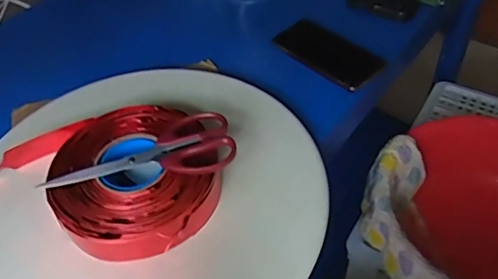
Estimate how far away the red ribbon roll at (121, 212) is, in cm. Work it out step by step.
Edges: (46, 179), (221, 179)
Physical size ≈ 19.0 cm
Size in the image = 221 − 46 = 175 px
Focal length ≈ 480 px
Depth = focal length × physical size / size in the image = 480 × 19.0 / 175 = 52.1 cm
